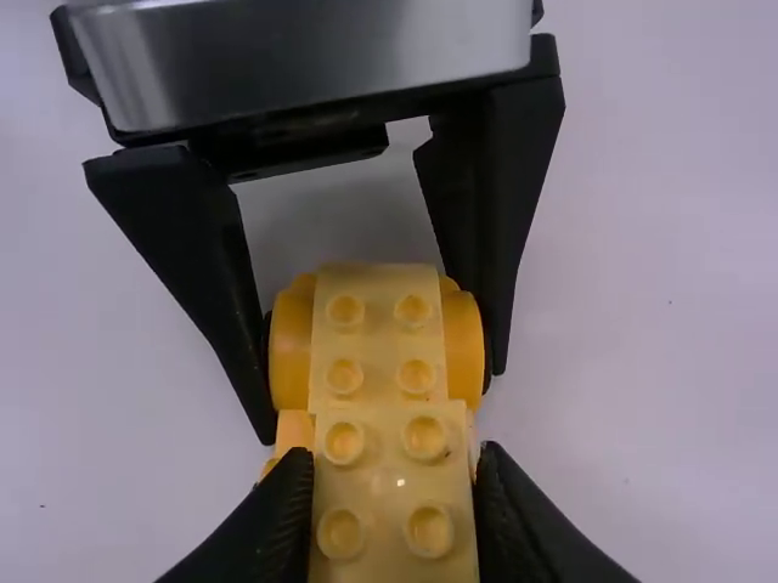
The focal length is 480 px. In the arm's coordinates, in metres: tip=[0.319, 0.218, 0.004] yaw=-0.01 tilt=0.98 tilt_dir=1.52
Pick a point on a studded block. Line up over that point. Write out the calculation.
Studded block: at (398, 487)
Going straight down, the gripper lands at: (393, 471)
Error right in the image ≈ 0.000 m
Error up in the image ≈ -0.004 m
Image right, in the arm's axes = (cos(yaw), sin(yaw)) = (cos(-0.01), sin(-0.01)) = (1.000, -0.010)
Image up, in the arm's axes = (-sin(yaw), cos(yaw)) = (0.010, 1.000)
Move = error right * image right + error up * image up = 0.000 * (1.000, -0.010) + (-0.004) * (0.010, 1.000) = (0.000, -0.004) m
Goal = tip + move = (0.319, 0.218) + (0.000, -0.004) = (0.319, 0.214) m
Distance to move = sqrt(0.000^2 + (-0.004)^2) = 0.004 m
Lined up before the move (within 0.02 m)? 0.004 < 0.02, so yes
